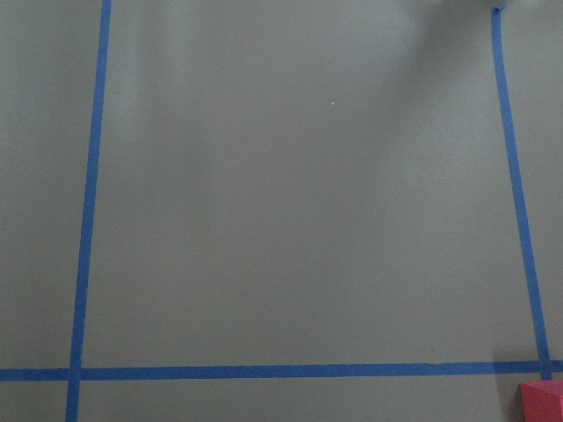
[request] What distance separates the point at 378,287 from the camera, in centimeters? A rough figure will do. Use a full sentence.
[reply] Relative to the camera, the point at 378,287 sits at a depth of 36 cm.
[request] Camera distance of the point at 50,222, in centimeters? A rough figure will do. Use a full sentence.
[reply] The point at 50,222 appears at a camera distance of 37 cm.
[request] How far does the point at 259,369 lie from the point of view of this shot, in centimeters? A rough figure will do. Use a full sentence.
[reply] The point at 259,369 lies at roughly 35 cm from the camera.
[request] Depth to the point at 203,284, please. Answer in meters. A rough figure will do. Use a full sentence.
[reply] The estimated depth of the point at 203,284 from the camera is 0.36 m.
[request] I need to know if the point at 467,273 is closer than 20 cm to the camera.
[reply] no
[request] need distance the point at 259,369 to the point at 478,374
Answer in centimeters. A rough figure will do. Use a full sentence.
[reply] The point at 259,369 and the point at 478,374 sit about 19 cm from each other.
